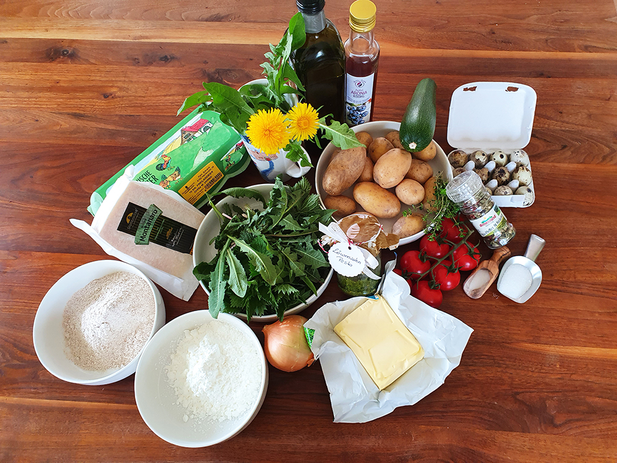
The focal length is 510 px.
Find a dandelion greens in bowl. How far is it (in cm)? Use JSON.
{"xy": [266, 252], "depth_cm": 62.3}
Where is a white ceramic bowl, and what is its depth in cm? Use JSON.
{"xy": [210, 251], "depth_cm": 72.3}
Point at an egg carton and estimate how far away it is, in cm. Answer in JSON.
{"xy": [495, 137], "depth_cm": 75.2}
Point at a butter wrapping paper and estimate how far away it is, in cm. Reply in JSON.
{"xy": [411, 383], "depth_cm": 65.4}
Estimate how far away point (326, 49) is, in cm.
64.0
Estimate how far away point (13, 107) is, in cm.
85.1
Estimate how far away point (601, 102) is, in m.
0.79
